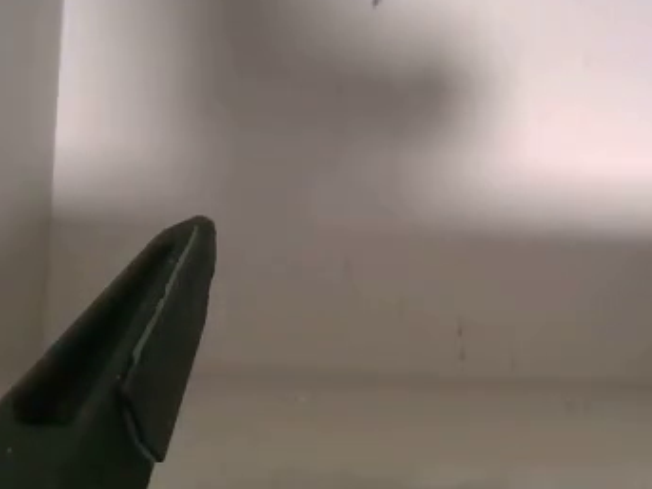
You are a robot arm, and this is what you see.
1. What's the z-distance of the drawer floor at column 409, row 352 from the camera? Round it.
about 12 inches
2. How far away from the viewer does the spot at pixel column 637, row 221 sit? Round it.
about 11 inches
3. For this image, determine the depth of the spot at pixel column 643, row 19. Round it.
about 11 inches
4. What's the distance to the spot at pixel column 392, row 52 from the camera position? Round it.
about 11 inches
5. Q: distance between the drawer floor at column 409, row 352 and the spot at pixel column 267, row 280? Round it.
about 3 inches
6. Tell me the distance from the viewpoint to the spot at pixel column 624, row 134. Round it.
about 11 inches
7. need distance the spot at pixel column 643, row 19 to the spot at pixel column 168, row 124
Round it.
about 9 inches
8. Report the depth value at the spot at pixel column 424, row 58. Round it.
about 11 inches
